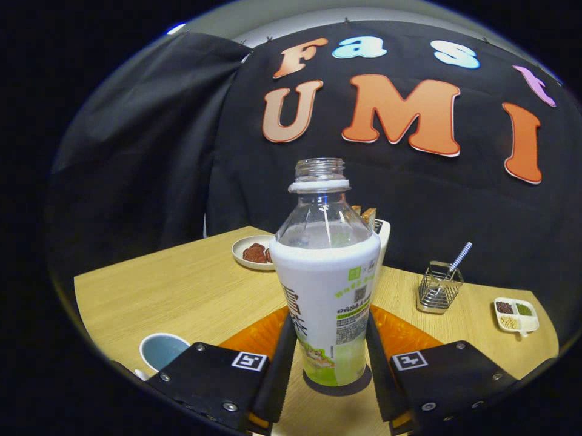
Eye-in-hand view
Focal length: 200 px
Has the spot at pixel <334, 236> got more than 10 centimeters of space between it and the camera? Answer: no
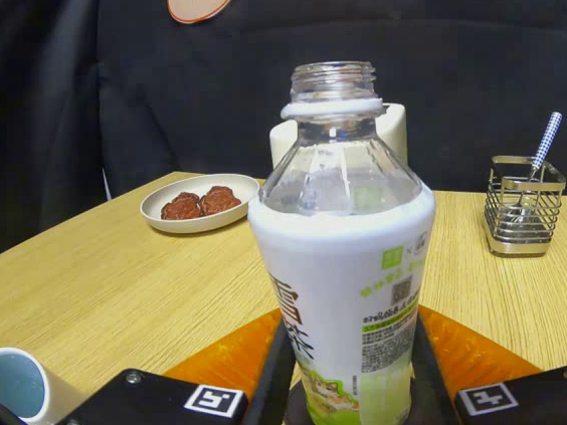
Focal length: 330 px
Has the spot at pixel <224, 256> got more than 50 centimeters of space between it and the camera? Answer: no
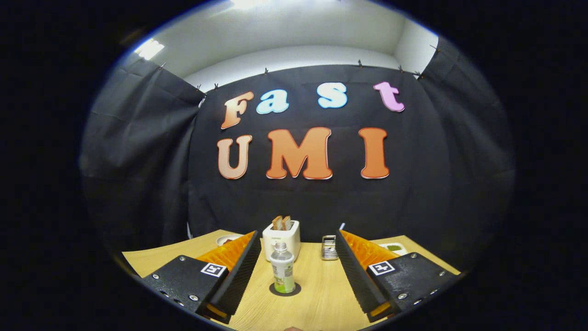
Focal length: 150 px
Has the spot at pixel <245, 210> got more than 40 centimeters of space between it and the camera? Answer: yes
